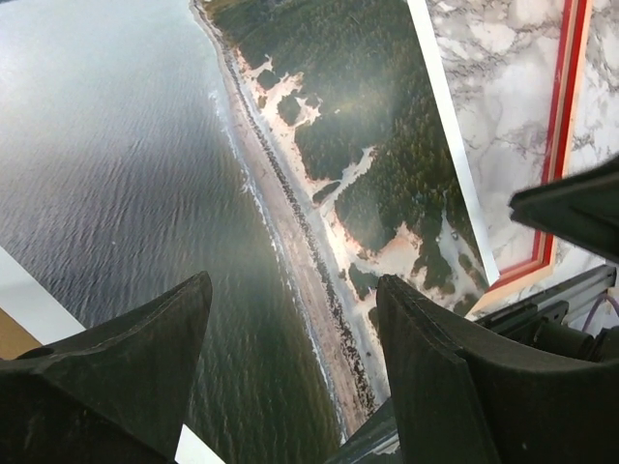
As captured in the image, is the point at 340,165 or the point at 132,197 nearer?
the point at 132,197

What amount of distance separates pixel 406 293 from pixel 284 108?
0.492 ft

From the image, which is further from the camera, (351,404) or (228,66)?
(351,404)

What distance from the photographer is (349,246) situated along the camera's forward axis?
0.867 ft

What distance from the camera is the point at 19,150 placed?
0.519 ft

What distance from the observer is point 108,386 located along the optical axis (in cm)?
7.1

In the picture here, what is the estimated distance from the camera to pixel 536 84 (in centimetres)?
40.9

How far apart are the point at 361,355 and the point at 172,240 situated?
169mm

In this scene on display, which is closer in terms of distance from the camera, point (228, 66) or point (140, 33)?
point (140, 33)

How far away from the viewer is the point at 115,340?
0.08 metres

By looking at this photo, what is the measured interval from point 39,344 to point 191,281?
102mm

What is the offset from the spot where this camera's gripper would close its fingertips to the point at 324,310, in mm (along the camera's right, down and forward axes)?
(15, 33, 116)

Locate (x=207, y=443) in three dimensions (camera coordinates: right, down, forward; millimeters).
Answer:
(-65, 128, 234)

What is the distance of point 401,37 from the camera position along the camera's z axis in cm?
25.1

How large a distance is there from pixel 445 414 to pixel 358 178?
0.20 meters

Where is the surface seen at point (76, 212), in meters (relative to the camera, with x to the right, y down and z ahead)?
(-0.109, -0.011, 0.174)

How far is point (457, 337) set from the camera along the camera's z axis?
8.3 cm

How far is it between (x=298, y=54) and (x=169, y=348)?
0.607 feet

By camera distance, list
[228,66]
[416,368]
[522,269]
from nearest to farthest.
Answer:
[416,368] → [228,66] → [522,269]

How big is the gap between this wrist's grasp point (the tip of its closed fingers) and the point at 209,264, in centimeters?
8.5

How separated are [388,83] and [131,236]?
18.6cm

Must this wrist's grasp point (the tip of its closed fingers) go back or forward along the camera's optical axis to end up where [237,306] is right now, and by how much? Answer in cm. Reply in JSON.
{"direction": "forward", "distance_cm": 8.1}

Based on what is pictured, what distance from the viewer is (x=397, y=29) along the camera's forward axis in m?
0.25

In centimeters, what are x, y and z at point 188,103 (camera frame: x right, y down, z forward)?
(-6.4, -6.8, 19.4)

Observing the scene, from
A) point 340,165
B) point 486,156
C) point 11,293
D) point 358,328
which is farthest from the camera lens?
point 486,156

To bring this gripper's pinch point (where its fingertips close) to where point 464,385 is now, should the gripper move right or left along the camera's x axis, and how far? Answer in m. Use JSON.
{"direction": "right", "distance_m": 0.033}

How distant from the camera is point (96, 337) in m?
0.08
